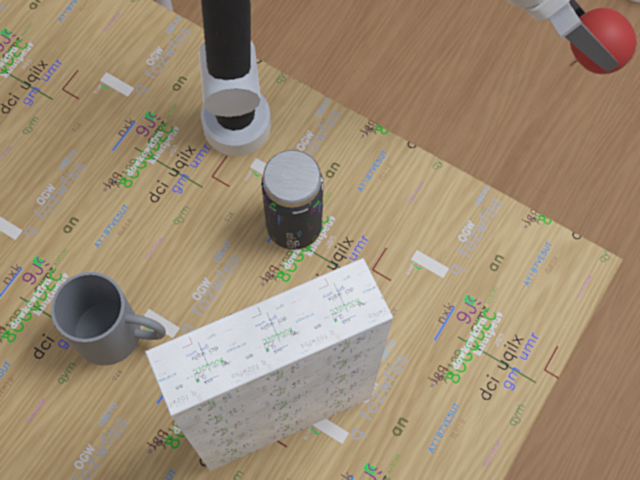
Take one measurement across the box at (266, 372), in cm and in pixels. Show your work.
Actual span ≈ 18.5 cm
Edges: (170, 414), (392, 319)
Span in pixels = sqrt((392 - 170)^2 + (414 - 319)^2) = 241 px
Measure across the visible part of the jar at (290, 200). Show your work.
Actual span ≈ 6.0 cm
Edges: (263, 200), (322, 200)
Span in pixels = 322 - 263 = 59 px
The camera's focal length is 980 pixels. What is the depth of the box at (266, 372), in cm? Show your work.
Depth = focal length * actual span / span in pixels = 980 * 18.5 / 241 = 75.2 cm
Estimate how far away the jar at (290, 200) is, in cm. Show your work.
Depth = focal length * actual span / span in pixels = 980 * 6.0 / 59 = 99.7 cm
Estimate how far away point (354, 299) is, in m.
0.767
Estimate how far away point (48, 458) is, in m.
1.022
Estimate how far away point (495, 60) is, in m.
1.973
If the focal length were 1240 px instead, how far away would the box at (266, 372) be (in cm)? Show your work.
Depth = focal length * actual span / span in pixels = 1240 * 18.5 / 241 = 95.2 cm
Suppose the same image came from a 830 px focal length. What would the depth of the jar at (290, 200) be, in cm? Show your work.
Depth = focal length * actual span / span in pixels = 830 * 6.0 / 59 = 84.4 cm
